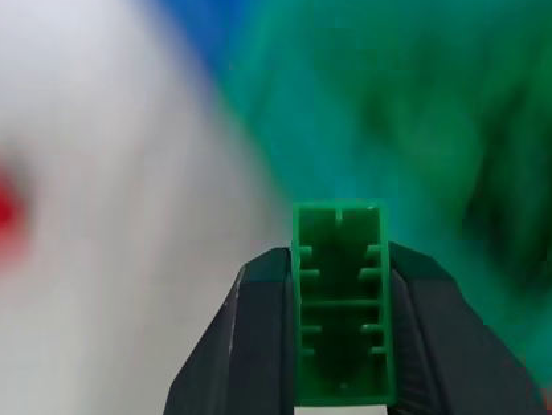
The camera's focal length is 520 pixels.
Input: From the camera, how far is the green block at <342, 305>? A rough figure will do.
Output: Approximately 86 mm.
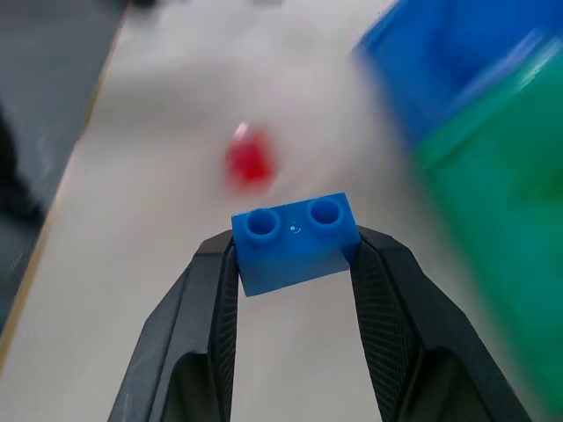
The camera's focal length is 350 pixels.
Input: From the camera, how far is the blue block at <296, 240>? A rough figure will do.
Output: Approximately 89 mm.
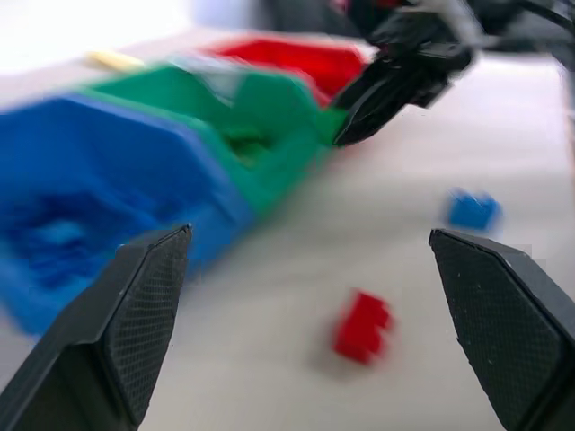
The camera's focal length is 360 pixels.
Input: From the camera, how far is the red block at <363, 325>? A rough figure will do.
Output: Approximately 181 mm.
